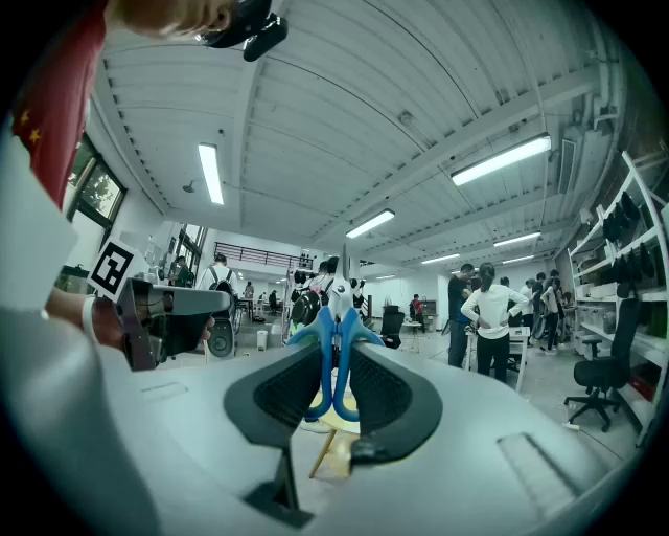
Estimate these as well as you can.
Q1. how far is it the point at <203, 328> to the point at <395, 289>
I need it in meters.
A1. Roughly 5.94 m.

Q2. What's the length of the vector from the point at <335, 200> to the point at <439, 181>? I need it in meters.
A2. The distance is about 1.67 m.

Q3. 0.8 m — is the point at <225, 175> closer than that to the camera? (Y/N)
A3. N

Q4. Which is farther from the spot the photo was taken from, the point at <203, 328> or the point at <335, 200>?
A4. That's the point at <335, 200>.

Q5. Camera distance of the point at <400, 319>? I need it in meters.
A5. The point at <400, 319> sits about 2.59 m away.

